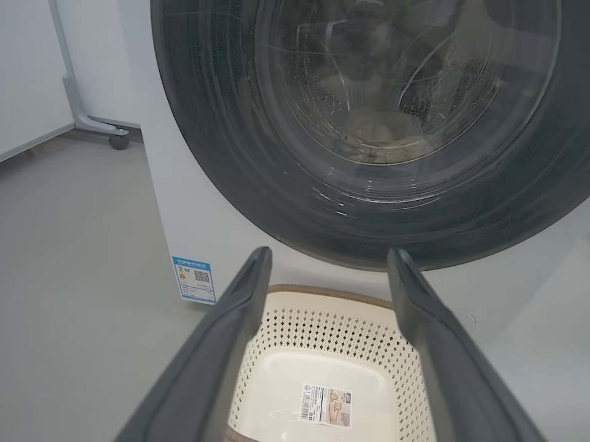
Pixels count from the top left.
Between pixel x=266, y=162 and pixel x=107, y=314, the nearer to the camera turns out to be pixel x=266, y=162.
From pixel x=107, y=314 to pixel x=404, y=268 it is 26.6 inches.
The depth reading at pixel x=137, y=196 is 37.0 inches.
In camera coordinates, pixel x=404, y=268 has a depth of 3.4 inches.
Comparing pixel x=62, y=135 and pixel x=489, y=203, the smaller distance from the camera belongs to pixel x=489, y=203.
